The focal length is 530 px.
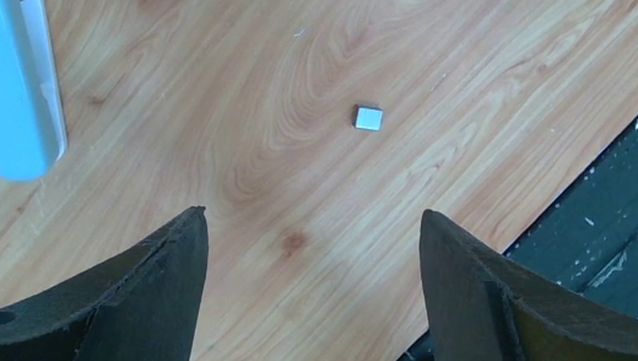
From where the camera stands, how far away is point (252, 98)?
29.9cm

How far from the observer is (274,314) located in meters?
0.345

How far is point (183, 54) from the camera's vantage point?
0.286 meters

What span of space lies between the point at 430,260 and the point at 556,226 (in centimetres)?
25.5

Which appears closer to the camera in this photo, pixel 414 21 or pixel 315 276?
pixel 414 21

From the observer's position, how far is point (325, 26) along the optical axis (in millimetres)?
294

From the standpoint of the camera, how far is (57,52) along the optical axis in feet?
0.903

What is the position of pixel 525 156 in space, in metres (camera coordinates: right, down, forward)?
(0.132, -0.016, 0.339)

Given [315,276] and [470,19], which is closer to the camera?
[470,19]

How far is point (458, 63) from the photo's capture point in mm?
313

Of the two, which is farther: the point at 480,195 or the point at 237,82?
the point at 480,195

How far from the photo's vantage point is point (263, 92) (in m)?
0.299

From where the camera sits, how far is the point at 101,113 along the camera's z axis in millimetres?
288

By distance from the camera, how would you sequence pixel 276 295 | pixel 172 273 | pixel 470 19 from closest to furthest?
pixel 172 273 < pixel 470 19 < pixel 276 295

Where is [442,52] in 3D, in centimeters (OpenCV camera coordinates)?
(7.2, -7.5, 30.9)

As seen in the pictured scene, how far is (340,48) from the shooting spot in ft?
0.980

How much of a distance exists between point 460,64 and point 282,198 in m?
0.133

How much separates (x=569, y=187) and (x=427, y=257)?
255 millimetres

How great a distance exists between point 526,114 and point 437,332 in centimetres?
23.8

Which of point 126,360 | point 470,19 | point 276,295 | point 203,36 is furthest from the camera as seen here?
point 276,295

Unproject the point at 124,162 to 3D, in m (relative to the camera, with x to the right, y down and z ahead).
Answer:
(-0.110, -0.010, 0.299)

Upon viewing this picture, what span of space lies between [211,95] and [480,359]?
0.231m

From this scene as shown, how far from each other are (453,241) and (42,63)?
23.7 cm
